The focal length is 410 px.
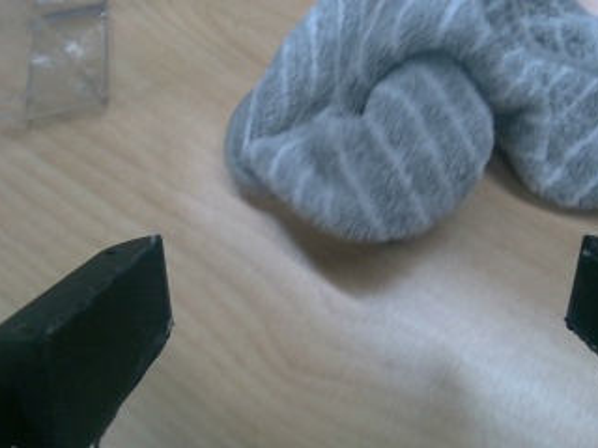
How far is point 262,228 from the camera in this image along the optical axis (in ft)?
0.58

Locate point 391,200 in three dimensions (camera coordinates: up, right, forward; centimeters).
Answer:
(0.8, 3.2, 13.7)

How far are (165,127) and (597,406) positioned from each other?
216mm

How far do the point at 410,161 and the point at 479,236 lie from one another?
5.4cm

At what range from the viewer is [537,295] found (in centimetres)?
14.9

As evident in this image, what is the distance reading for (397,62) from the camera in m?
0.14

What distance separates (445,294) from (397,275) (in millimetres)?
20

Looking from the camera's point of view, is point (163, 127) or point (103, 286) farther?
point (163, 127)

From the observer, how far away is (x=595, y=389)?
13.4 centimetres

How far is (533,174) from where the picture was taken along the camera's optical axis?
0.532ft

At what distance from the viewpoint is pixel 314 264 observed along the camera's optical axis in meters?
0.17

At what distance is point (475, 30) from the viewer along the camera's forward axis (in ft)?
0.42

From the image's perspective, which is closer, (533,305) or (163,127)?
(533,305)

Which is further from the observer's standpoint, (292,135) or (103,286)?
(292,135)

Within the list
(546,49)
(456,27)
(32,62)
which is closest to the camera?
(456,27)

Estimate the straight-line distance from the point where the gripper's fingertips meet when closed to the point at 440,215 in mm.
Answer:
44

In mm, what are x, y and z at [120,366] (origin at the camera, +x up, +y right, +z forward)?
(-25, -31, 73)

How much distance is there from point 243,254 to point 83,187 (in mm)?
86

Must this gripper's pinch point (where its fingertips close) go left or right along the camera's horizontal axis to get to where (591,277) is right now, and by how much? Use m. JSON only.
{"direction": "right", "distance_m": 0.041}

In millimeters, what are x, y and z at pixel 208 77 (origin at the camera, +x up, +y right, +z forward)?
(78, -47, 219)

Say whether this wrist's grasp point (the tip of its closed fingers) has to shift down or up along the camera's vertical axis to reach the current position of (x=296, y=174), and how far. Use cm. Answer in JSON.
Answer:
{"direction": "up", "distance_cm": 2.4}

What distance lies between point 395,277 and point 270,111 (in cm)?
8.4

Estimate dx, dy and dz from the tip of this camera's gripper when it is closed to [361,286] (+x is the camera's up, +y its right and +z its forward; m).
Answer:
(-0.018, 0.007, 0.048)

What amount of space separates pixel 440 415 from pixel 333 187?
87 millimetres

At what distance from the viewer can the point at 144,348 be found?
0.08 meters

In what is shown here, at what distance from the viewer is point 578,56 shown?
17.9 cm

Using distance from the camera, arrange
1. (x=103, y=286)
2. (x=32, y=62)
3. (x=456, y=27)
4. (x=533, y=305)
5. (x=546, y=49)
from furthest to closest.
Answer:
1. (x=32, y=62)
2. (x=546, y=49)
3. (x=533, y=305)
4. (x=456, y=27)
5. (x=103, y=286)
